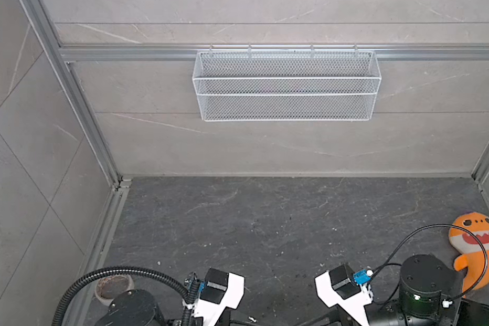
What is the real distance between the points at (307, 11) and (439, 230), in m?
0.680
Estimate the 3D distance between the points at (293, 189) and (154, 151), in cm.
45.0
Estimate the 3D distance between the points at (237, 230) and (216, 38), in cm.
50.5
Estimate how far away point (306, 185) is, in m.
1.211
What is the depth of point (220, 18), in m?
0.887
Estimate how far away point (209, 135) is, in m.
1.152
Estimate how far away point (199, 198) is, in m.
1.175
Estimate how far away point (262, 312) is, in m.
0.937
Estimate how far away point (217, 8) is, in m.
0.860
